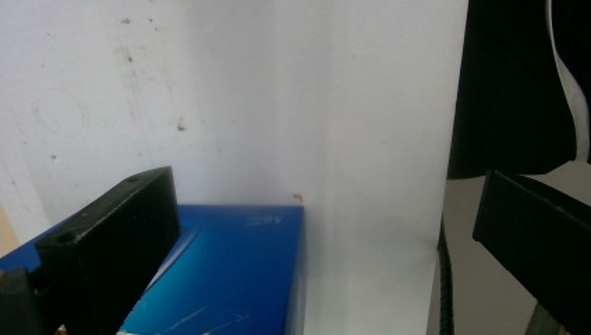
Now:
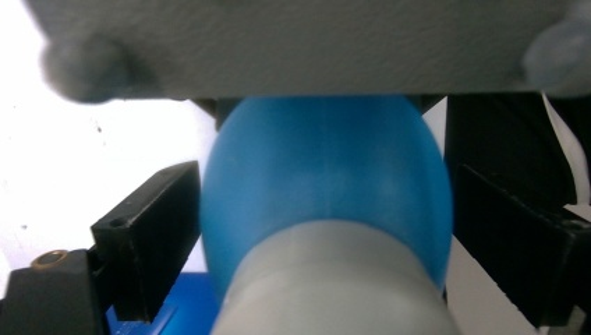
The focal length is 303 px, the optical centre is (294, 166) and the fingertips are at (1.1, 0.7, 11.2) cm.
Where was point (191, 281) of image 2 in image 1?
[211, 215]
